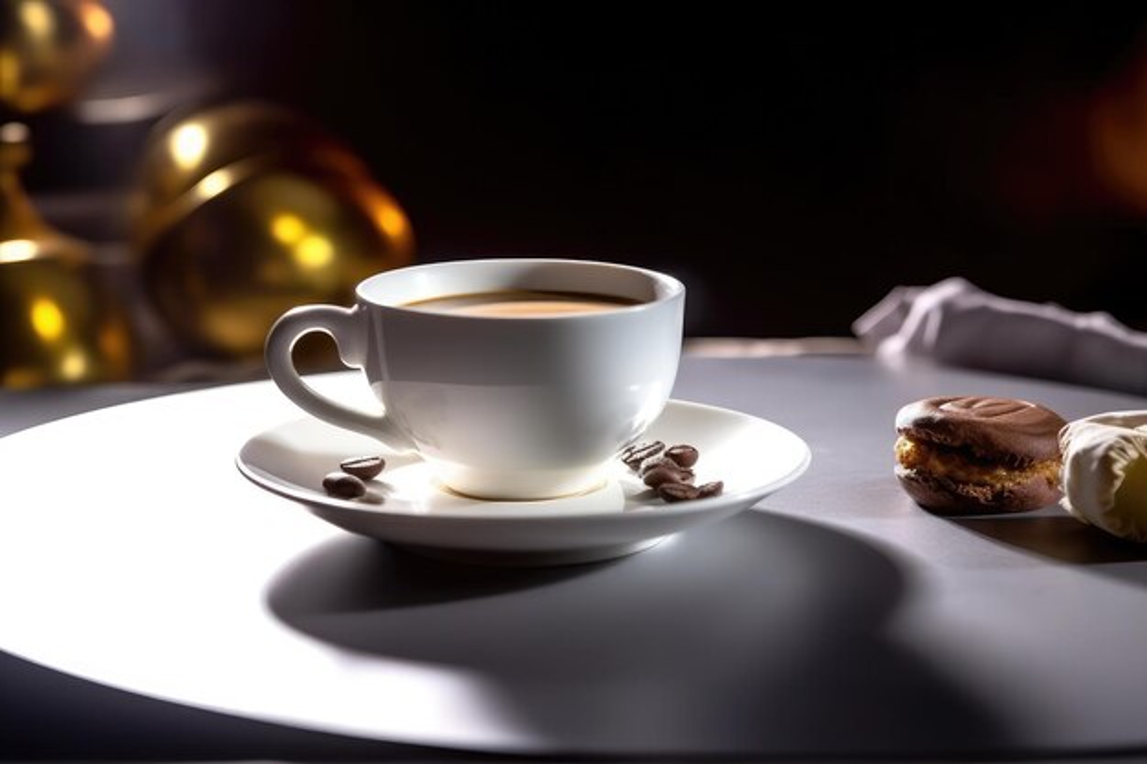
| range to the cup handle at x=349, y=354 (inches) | 25.2 |
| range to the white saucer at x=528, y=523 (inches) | 22.3 |
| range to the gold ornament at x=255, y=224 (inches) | 40.4 |
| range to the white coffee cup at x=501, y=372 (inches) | 23.9 |
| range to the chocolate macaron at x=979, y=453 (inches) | 25.5 |
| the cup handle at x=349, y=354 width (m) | 0.025 |
